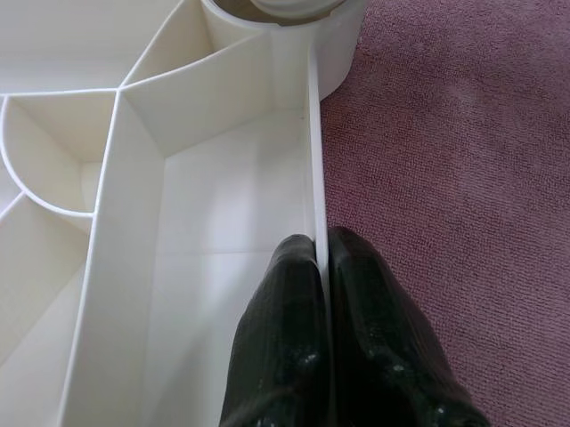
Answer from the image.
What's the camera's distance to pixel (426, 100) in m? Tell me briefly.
I'd estimate 0.165m.
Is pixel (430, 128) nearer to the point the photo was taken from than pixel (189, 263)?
Nope.
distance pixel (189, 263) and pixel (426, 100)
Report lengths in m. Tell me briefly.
0.125m
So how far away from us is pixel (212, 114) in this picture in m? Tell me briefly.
It's about 0.142m away.
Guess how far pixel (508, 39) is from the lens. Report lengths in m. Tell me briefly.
Depth: 0.178m.
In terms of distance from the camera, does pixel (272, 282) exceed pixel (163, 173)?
Nope.
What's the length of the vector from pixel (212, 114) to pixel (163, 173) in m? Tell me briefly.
About 0.031m, straight-line.
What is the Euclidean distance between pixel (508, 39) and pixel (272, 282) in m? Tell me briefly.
Looks like 0.184m.
